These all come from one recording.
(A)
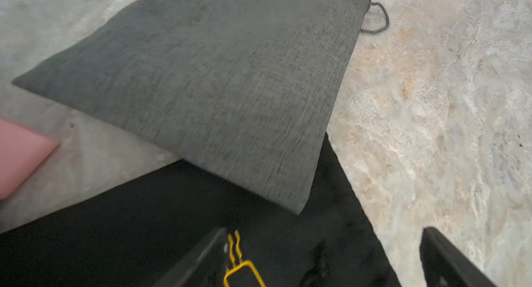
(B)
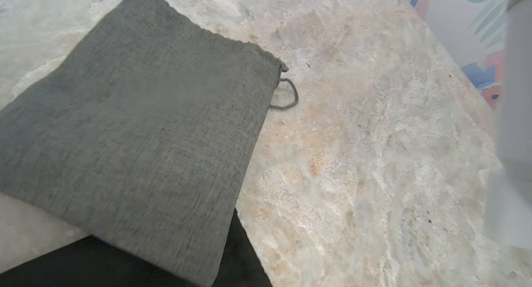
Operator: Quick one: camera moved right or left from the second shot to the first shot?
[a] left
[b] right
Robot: [a] left
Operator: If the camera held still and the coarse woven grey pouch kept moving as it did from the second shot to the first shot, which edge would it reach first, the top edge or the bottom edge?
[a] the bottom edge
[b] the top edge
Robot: [b] the top edge
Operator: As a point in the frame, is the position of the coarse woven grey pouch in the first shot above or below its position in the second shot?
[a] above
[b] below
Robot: [a] above
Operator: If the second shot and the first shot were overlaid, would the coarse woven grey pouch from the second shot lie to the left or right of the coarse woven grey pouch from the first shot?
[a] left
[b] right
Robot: [a] left
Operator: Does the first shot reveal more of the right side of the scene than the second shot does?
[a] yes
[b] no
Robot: [b] no
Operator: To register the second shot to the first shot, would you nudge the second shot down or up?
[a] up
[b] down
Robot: [a] up
